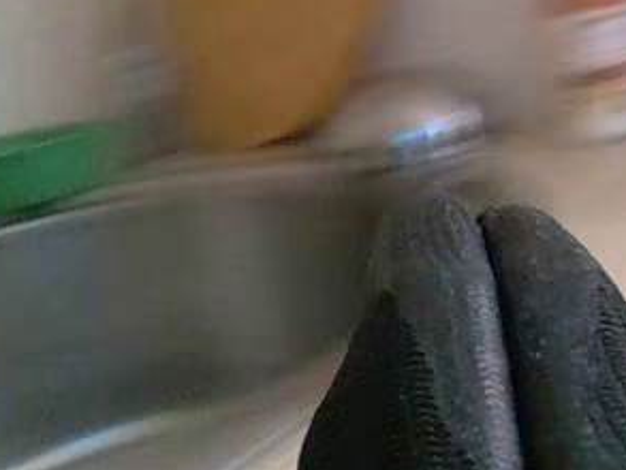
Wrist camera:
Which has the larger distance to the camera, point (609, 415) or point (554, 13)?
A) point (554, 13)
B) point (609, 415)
A)
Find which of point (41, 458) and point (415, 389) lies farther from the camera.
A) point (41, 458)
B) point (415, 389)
A)
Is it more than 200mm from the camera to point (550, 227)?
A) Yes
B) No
B)
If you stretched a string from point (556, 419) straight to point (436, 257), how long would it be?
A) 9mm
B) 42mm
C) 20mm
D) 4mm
C)
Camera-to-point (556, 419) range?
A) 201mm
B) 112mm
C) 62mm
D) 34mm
C)
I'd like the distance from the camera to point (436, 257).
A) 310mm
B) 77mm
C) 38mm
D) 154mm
B)
